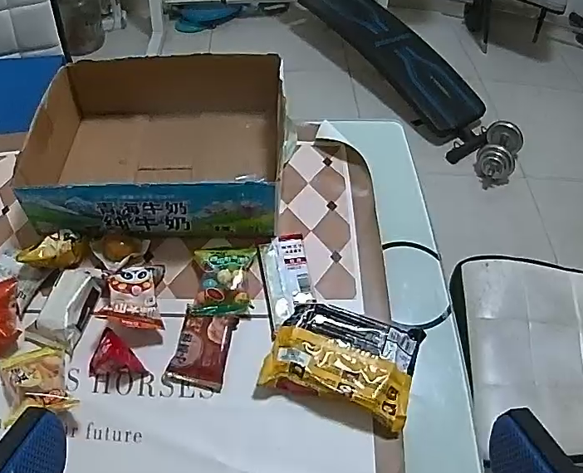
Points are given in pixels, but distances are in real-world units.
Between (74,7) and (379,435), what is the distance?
233.5 cm

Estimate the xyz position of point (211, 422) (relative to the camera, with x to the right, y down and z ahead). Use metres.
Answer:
(-0.086, 0.202, 0.525)

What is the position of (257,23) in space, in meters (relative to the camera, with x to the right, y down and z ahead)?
(-0.166, -1.070, 2.411)

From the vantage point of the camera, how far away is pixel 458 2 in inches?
97.11

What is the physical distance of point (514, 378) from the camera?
861 millimetres

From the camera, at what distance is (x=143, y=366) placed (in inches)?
21.83

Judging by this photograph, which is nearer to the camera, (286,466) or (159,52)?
(286,466)

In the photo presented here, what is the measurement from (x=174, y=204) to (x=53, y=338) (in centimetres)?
22.0

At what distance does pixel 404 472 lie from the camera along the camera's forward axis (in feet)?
1.64

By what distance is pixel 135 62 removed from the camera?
701mm

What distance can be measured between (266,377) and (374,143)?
41.1cm

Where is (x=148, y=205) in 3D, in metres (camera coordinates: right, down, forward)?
(-0.172, -0.038, 0.598)

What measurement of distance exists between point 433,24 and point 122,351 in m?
2.42

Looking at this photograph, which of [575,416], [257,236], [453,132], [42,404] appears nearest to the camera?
[42,404]

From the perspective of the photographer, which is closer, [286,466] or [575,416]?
[286,466]

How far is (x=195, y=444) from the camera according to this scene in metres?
0.51

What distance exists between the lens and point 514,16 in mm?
2466

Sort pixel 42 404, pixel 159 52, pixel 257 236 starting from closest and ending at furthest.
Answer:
1. pixel 42 404
2. pixel 257 236
3. pixel 159 52

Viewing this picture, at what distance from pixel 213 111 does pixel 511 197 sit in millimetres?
1364

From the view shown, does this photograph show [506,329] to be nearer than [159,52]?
Yes

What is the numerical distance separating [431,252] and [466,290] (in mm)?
345

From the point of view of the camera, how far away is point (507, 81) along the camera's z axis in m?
2.19

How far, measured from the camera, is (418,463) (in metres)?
0.51
